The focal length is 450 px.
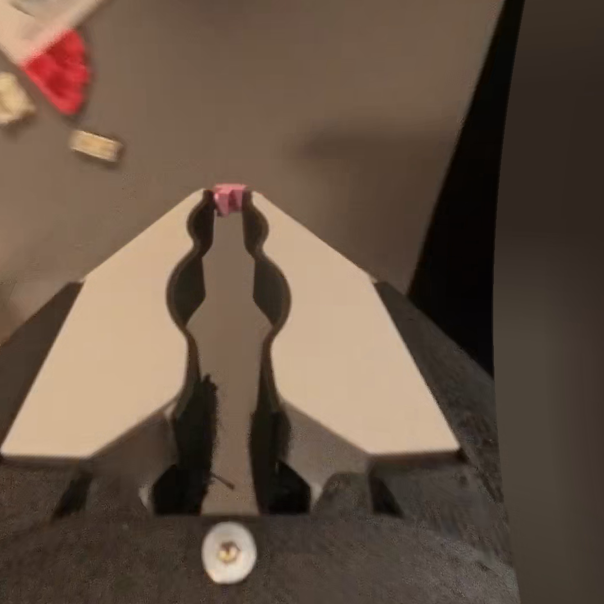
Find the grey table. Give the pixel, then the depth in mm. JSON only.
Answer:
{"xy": [220, 54], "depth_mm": 172}

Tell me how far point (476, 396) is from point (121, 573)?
0.06m

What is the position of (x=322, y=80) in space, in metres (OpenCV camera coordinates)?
(0.008, -0.095, 0.185)

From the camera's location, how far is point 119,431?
0.07m

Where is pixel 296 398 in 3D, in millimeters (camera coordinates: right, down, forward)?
(-2, 14, 75)

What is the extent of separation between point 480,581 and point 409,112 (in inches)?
7.19

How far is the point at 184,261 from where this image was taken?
9.8cm

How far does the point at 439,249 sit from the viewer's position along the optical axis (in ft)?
0.71

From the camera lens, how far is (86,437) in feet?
0.21

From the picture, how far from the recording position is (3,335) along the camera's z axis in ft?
0.60

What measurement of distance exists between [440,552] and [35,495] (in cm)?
5.0

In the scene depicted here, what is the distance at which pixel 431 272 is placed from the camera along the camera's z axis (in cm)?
22.0

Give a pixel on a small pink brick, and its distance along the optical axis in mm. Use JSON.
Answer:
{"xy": [227, 201], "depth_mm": 144}

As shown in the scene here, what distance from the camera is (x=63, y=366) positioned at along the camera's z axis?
0.07 metres

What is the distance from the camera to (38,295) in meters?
0.18
